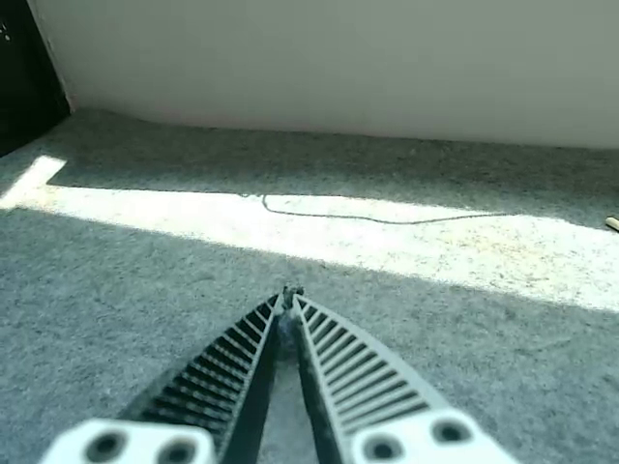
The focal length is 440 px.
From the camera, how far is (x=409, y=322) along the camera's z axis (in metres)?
0.27

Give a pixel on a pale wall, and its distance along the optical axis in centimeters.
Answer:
[338, 58], 42.5 centimeters

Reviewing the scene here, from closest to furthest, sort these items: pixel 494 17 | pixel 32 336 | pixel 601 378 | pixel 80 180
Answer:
pixel 601 378 → pixel 32 336 → pixel 494 17 → pixel 80 180

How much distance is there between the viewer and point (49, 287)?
1.015 feet

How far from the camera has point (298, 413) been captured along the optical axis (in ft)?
0.73

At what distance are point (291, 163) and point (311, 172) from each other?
2.6 centimetres

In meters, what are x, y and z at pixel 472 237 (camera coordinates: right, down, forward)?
(0.120, 0.004, 0.323)

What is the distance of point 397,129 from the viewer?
457mm

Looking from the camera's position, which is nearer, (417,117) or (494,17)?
(494,17)

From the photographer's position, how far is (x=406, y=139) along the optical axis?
0.45 metres

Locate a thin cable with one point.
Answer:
(387,222)

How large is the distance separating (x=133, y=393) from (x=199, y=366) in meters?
0.17

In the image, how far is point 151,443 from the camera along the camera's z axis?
73mm

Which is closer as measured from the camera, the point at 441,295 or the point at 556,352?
the point at 556,352

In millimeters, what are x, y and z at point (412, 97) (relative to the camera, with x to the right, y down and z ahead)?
(101, -133, 431)

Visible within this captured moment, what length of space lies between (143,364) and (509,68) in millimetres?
379

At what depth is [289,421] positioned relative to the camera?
0.726 ft

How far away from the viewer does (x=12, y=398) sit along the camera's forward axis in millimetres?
242

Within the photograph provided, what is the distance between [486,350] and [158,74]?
1.431 ft
